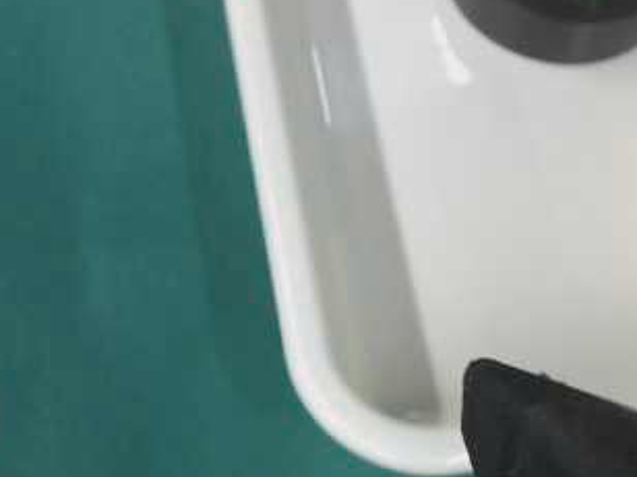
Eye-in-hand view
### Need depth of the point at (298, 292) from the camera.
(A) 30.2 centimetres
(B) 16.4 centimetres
(A)

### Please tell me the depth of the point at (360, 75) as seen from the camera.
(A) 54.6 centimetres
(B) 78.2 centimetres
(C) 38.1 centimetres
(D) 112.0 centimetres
(C)

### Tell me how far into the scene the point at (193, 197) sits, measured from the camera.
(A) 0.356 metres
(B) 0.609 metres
(A)

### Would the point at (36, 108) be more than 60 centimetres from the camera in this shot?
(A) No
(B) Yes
(A)

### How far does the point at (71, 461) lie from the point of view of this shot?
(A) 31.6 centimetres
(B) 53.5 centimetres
(A)

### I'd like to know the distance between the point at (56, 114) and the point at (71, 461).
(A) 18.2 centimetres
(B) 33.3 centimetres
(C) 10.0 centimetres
(C)

